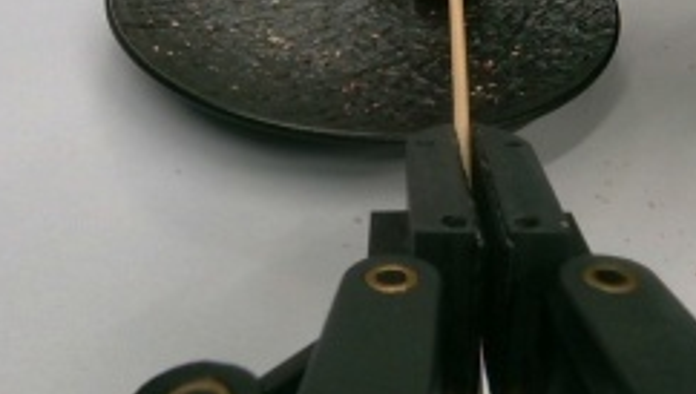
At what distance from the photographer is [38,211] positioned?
19.7 cm

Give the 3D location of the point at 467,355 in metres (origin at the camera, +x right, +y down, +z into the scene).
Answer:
(0.015, 0.020, 0.081)

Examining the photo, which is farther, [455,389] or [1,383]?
[1,383]

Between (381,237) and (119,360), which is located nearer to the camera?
(381,237)

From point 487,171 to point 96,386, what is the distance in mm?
116

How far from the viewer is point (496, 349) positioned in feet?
0.270

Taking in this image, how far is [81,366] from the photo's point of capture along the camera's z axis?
16.3 cm

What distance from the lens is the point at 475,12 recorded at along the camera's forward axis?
26.3 centimetres

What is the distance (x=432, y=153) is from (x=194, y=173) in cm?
12.6

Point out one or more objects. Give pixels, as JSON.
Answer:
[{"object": "thin wooden skewer", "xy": [455, 15]}]

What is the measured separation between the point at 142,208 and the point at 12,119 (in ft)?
0.221

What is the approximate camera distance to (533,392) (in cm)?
8.0

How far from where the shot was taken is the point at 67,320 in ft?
0.563

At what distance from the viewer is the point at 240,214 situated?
0.646 ft

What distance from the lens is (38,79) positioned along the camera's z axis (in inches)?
9.49

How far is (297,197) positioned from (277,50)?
2.65 inches

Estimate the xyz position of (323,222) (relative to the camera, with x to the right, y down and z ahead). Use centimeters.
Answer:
(-0.7, 0.8, 19.5)

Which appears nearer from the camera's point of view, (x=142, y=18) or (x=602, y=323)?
(x=602, y=323)
